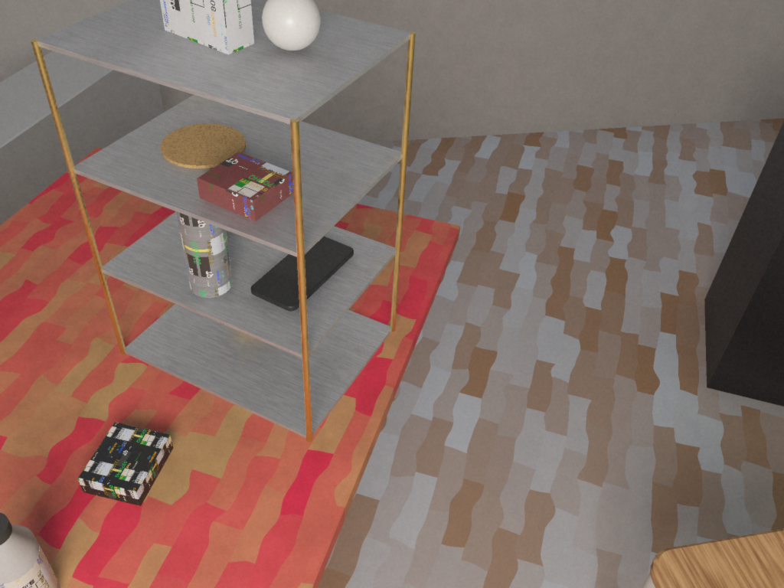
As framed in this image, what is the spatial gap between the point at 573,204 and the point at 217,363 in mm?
1995

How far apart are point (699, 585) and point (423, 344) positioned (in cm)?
113.0

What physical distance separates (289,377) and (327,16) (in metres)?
0.480

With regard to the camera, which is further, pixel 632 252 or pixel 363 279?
pixel 632 252

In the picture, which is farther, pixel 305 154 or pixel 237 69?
pixel 305 154

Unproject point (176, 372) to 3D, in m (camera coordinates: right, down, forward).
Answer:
(-0.302, 0.110, 1.018)

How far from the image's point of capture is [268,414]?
3.183ft

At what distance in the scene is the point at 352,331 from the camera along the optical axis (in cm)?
109.5

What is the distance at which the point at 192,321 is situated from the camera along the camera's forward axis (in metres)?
1.095

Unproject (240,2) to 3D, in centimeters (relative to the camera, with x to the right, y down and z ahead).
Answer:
(-15.0, -29.0, 72.4)

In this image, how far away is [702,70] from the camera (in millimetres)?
3104

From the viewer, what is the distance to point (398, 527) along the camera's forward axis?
5.570 ft

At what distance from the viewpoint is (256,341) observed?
3.511 ft

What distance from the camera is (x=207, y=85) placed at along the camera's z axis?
2.258 ft

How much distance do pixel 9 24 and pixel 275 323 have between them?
7.101 feet

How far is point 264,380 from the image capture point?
1015 mm

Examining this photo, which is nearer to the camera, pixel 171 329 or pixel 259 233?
pixel 259 233

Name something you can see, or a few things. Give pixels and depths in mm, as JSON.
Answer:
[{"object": "box", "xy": [246, 186], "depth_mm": 785}, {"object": "phone", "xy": [318, 273], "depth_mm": 945}]
